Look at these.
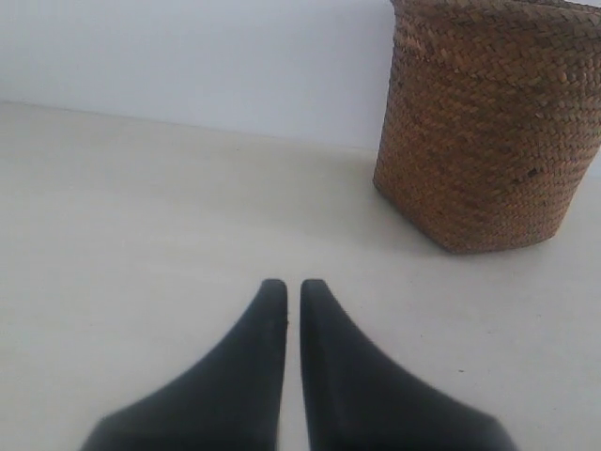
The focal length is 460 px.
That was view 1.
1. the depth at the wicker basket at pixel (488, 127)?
16.3 inches.
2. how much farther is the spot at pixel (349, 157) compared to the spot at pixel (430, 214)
7.0 inches.
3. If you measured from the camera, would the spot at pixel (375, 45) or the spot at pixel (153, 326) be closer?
The spot at pixel (153, 326).
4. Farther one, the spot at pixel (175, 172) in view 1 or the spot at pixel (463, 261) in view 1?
The spot at pixel (175, 172) in view 1.
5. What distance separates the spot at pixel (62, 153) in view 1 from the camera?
22.1 inches.
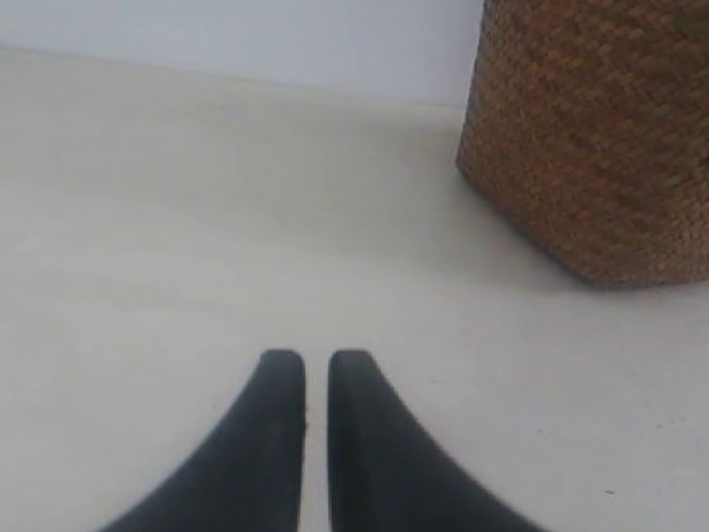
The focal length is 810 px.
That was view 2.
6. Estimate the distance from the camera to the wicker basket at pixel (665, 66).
16.2 inches.
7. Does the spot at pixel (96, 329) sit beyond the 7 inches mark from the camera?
Yes.
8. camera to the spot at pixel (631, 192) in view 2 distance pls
17.9 inches.
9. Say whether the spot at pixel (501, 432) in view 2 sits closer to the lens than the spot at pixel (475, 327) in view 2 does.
Yes.
